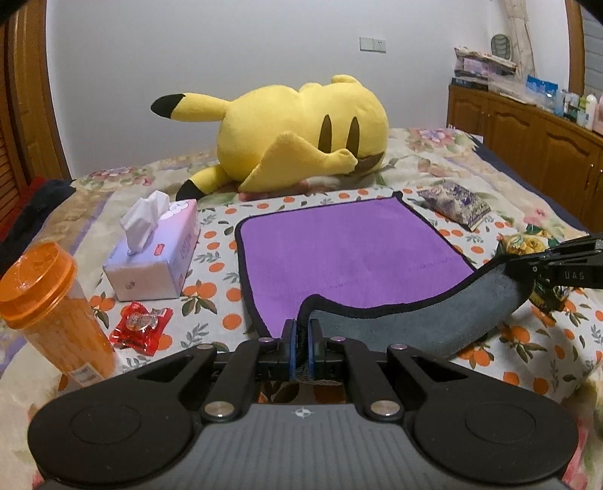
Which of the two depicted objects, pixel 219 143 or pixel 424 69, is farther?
pixel 424 69

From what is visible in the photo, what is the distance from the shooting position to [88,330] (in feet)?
0.577

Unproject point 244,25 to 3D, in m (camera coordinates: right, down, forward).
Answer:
(-0.323, -1.277, 1.095)

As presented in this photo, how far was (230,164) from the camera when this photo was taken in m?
0.548

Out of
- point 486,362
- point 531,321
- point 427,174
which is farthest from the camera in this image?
point 427,174

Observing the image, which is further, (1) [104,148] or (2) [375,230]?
(1) [104,148]

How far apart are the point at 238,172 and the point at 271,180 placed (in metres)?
0.095

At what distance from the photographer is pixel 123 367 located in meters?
0.225

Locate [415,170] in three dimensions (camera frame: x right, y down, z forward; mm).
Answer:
(293, -238, 669)

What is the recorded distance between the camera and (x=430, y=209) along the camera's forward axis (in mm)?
468

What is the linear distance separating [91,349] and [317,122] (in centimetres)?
54.7

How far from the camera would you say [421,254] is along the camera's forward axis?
0.354 metres

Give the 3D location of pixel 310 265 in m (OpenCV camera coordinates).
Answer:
(0.008, 0.005, 0.343)

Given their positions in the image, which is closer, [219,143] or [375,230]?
[375,230]

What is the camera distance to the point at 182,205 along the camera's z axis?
37.2cm

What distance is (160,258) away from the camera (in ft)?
0.905

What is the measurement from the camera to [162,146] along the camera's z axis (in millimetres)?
1410

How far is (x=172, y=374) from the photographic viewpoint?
0.078 meters

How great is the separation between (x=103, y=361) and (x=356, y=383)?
23.6 centimetres

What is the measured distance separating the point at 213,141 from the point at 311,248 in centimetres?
140.5

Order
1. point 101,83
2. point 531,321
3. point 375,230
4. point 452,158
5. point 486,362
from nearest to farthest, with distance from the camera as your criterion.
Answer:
point 486,362 < point 531,321 < point 375,230 < point 452,158 < point 101,83

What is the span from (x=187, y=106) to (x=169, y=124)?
3.729ft

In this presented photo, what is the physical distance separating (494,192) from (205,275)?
66.6 centimetres
